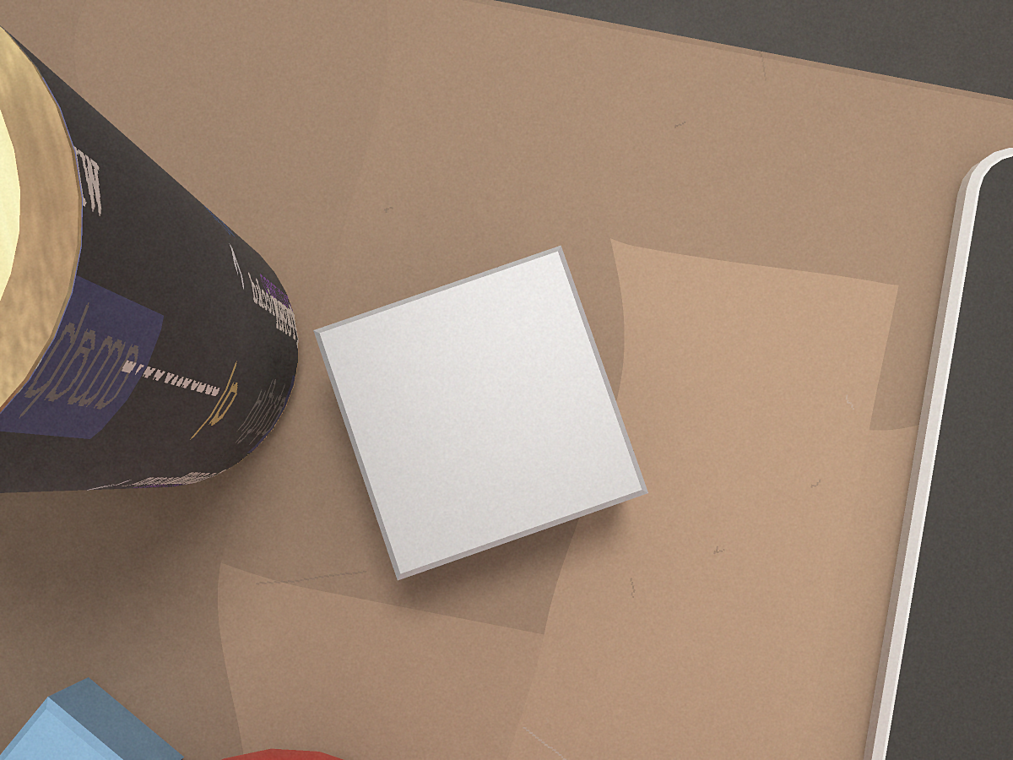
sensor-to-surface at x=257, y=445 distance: 9.5 in
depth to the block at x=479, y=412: 8.1 in
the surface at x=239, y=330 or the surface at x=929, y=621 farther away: the surface at x=929, y=621
